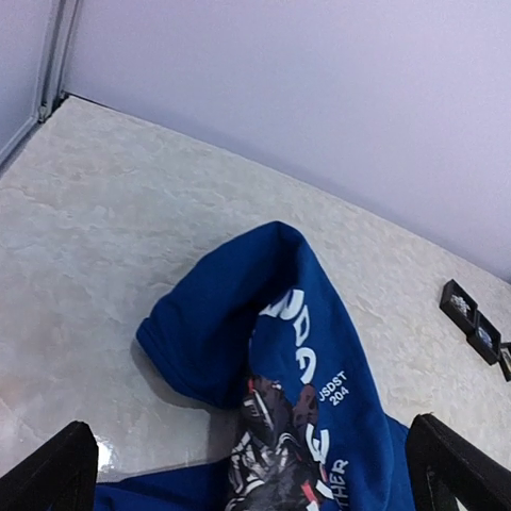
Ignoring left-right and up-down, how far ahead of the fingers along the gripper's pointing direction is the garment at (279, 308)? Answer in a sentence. Depth-wise, along the approach, the garment at (279, 308) lies in front of the fingers by 6 in.
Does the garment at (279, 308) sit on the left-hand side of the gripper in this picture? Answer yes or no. No
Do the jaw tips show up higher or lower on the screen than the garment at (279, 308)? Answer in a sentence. In the picture, the jaw tips appear lower than the garment at (279, 308).
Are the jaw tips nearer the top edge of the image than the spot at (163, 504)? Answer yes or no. Yes.
